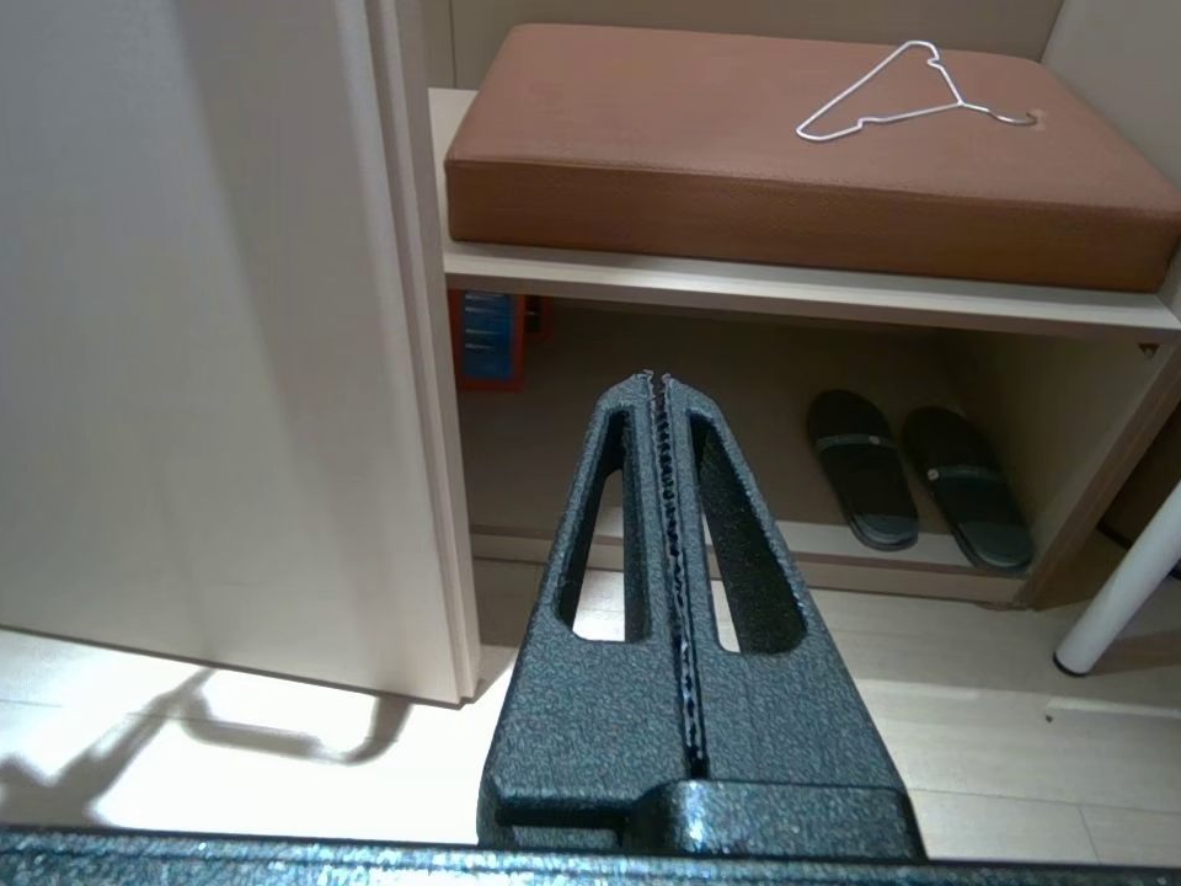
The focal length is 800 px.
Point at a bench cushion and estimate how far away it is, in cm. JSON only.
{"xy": [769, 161], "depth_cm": 73.3}
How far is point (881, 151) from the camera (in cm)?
75.0
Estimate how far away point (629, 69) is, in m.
0.900
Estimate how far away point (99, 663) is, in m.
0.911
